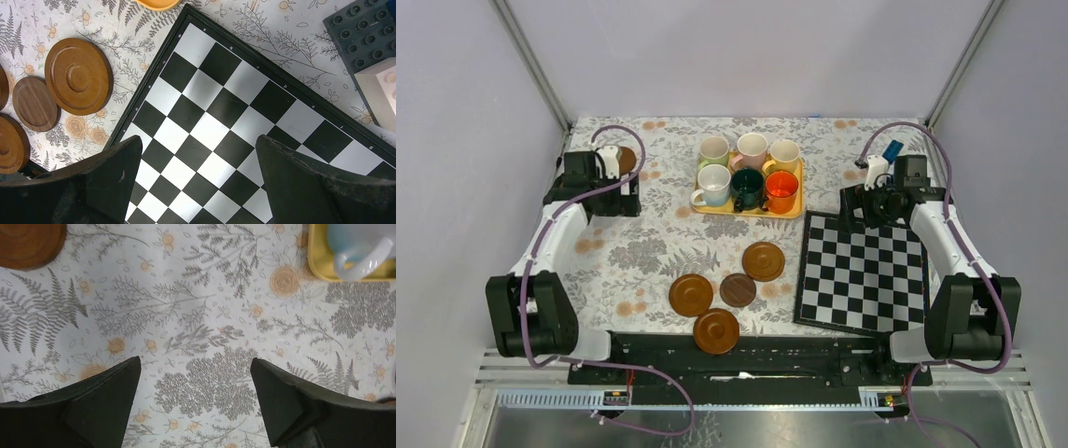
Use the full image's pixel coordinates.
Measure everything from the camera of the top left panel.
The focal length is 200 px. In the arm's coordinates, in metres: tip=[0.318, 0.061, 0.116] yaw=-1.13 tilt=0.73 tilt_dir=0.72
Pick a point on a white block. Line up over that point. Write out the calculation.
White block: at (383, 93)
Spot straight below the gripper: (218, 115)
Gap right in the picture ≈ 0.146 m
Gap up in the picture ≈ 0.031 m
Picture right, in the arm's axes = (cos(yaw), sin(yaw)) = (cos(-1.13), sin(-1.13)) = (0.427, -0.904)
Picture up, in the arm's axes = (-sin(yaw), cos(yaw)) = (0.904, 0.427)
Move = gap right · picture right + gap up · picture up = 0.146 · (0.427, -0.904) + 0.031 · (0.904, 0.427) = (0.090, -0.119) m
Target = tip + move = (0.318, 0.061) + (0.090, -0.119) = (0.408, -0.058) m
Distance to move = √(0.090² + (-0.119)²) = 0.149 m
Lined up before moving (within 0.02 m)? 0.149 ≥ 0.02, so no
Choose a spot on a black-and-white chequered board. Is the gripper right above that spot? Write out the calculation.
Black-and-white chequered board: at (234, 107)
Spot straight below the gripper: (218, 115)
Gap right in the picture ≈ 0.017 m
Gap up in the picture ≈ 0.011 m
Picture right, in the arm's axes = (cos(yaw), sin(yaw)) = (cos(-1.13), sin(-1.13)) = (0.427, -0.904)
Picture up, in the arm's axes = (-sin(yaw), cos(yaw)) = (0.904, 0.427)
Move = gap right · picture right + gap up · picture up = 0.017 · (0.427, -0.904) + 0.011 · (0.904, 0.427) = (0.017, -0.011) m
Target = tip + move = (0.318, 0.061) + (0.017, -0.011) = (0.335, 0.050) m
Distance to move = √(0.017² + (-0.011)²) = 0.02025 m
Lined up (within 0.02 m)? 0.02025 ≥ 0.02, so no
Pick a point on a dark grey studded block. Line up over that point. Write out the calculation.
Dark grey studded block: at (364, 28)
Spot straight below the gripper: (218, 115)
Gap right in the picture ≈ 0.140 m
Gap up in the picture ≈ 0.091 m
Picture right, in the arm's axes = (cos(yaw), sin(yaw)) = (cos(-1.13), sin(-1.13)) = (0.427, -0.904)
Picture up, in the arm's axes = (-sin(yaw), cos(yaw)) = (0.904, 0.427)
Move = gap right · picture right + gap up · picture up = 0.140 · (0.427, -0.904) + 0.091 · (0.904, 0.427) = (0.142, -0.088) m
Target = tip + move = (0.318, 0.061) + (0.142, -0.088) = (0.460, -0.027) m
Distance to move = √(0.142² + (-0.088)²) = 0.167 m
Lined up before moving (within 0.02 m)? 0.167 ≥ 0.02, so no
